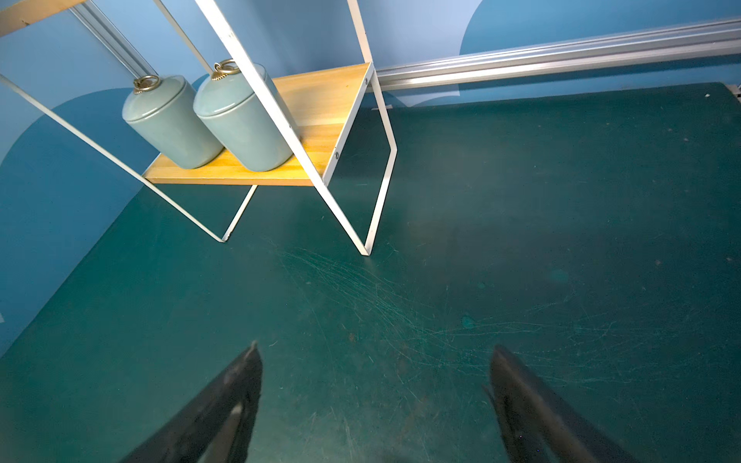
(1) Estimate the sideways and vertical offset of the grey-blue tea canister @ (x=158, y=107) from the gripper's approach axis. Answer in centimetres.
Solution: To line the gripper up with the grey-blue tea canister @ (x=158, y=107) in its own frame, it should move 23.0 centimetres to the left and 6.6 centimetres up.
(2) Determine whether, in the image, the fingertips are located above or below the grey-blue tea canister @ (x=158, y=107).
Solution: In the image, the fingertips are below the grey-blue tea canister @ (x=158, y=107).
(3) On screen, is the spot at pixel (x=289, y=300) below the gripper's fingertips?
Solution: No.
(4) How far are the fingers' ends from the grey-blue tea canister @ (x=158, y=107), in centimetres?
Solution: The distance separating the grey-blue tea canister @ (x=158, y=107) from the fingertips is 33.6 centimetres.
